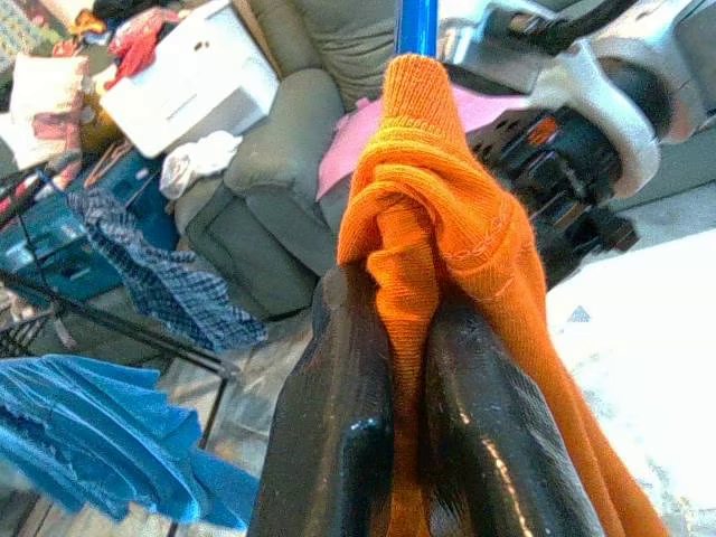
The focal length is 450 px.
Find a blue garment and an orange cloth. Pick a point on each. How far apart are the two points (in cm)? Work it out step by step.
Blue garment: pixel (187, 299), depth ≈ 89.2 cm
Orange cloth: pixel (429, 220), depth ≈ 7.4 cm
Offset across the image ≈ 36.1 cm
Depth offset = 89.2 - 7.4 = 81.8 cm
Straight-line distance = √(offset across the image² + depth offset²) = √(36.1² + 81.8²) = 89.4 cm
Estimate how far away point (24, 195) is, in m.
0.769
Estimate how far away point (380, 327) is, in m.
0.070
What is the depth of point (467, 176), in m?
0.072
